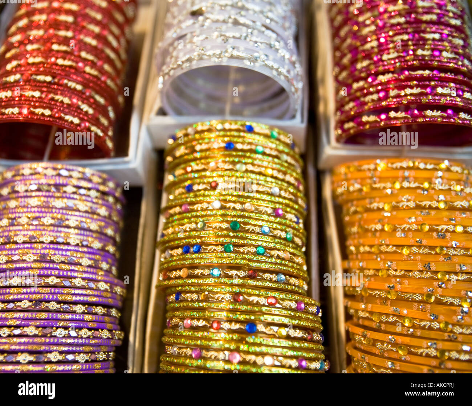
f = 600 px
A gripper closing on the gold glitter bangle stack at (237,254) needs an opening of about 62mm.
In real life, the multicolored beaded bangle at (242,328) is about 64mm long.
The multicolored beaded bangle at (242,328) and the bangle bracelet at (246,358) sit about 13mm from each other.
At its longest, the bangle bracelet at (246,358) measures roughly 64mm.
